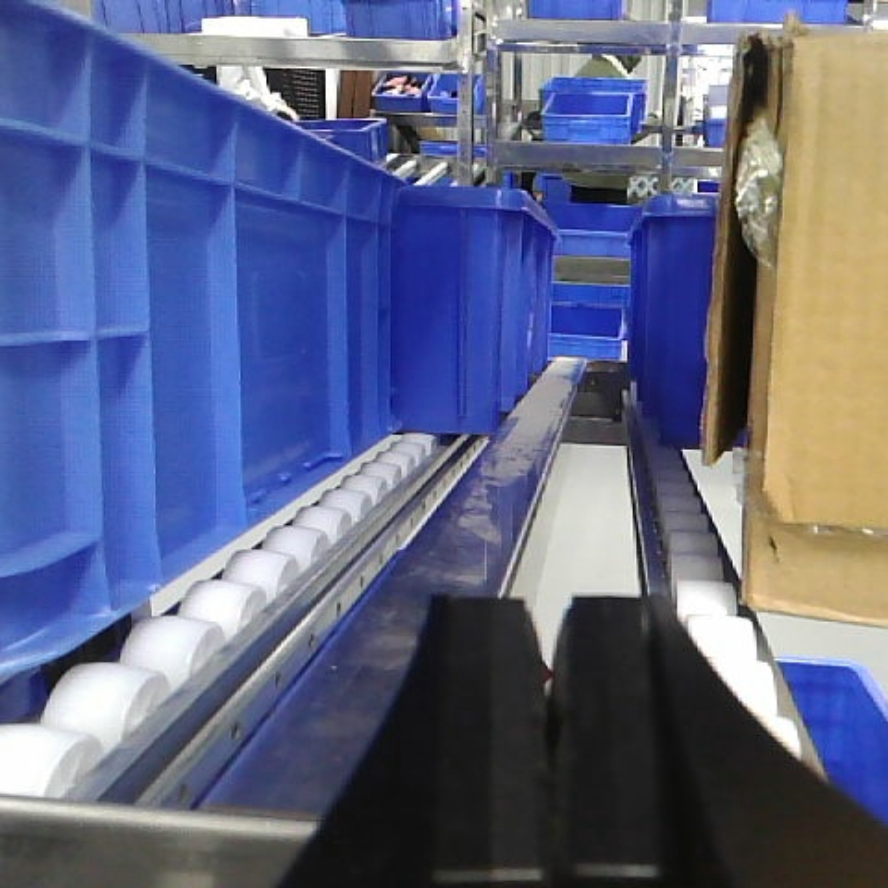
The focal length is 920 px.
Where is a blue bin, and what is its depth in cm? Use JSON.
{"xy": [470, 287], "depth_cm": 62.3}
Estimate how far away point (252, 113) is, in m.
0.348
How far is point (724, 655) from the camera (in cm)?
30.7
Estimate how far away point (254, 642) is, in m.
0.330
